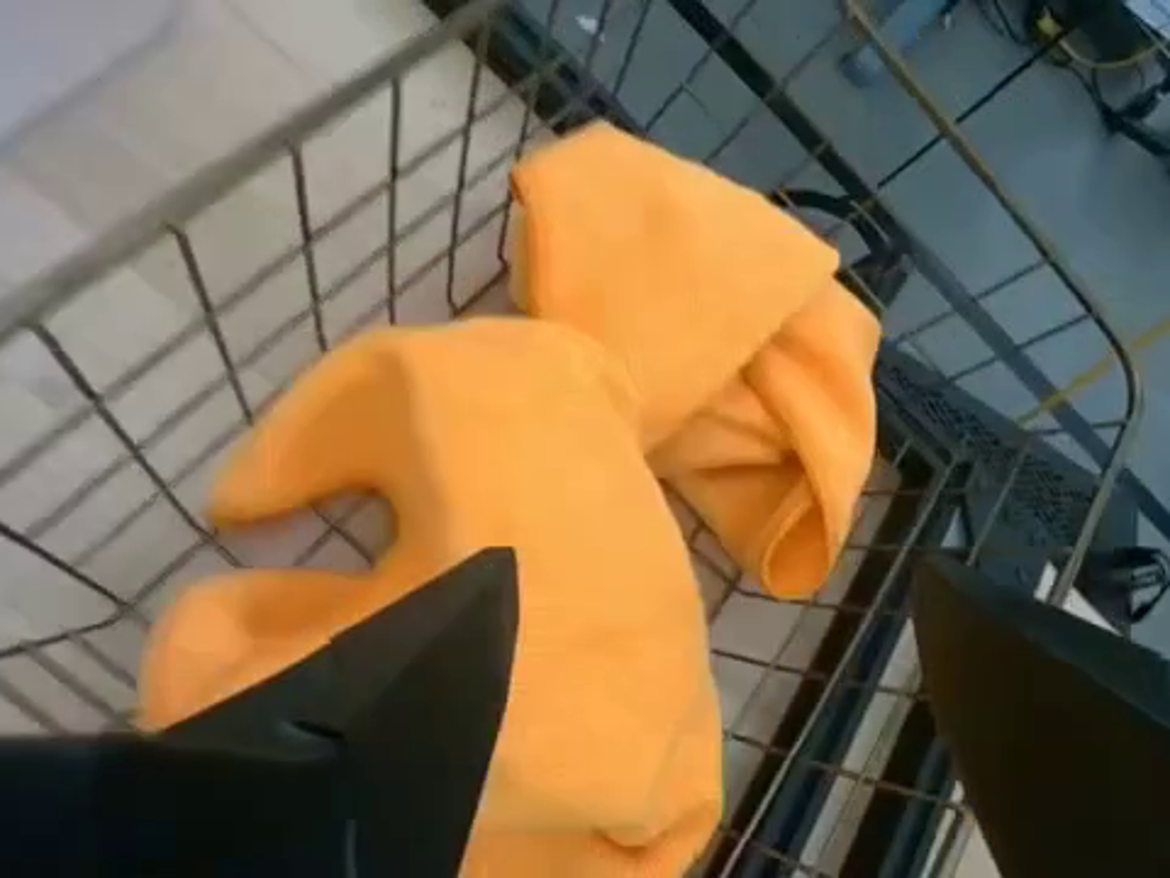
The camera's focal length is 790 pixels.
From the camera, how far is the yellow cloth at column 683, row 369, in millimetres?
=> Around 247 mm.
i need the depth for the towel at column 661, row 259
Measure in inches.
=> Around 9.6 in.
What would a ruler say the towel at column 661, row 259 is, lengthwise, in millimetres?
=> Around 155 mm.
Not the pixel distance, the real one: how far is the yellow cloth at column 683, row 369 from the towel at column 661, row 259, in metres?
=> Around 0.034 m.
